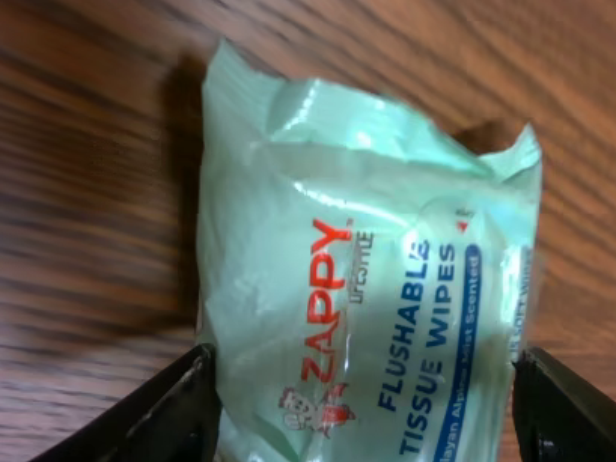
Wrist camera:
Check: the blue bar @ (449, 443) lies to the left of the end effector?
no
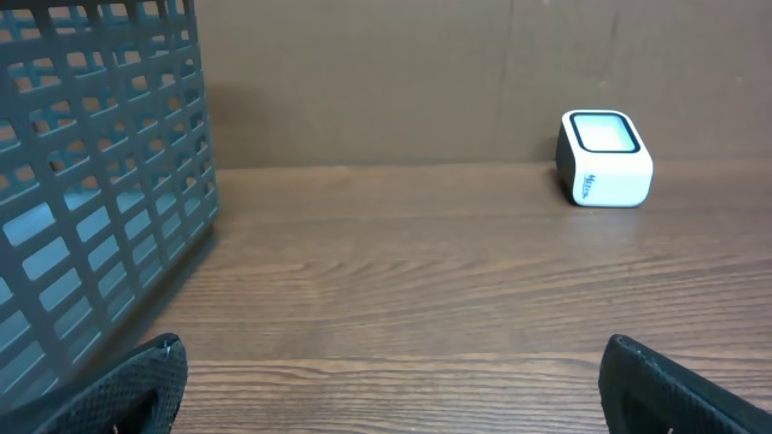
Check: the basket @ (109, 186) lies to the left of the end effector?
yes
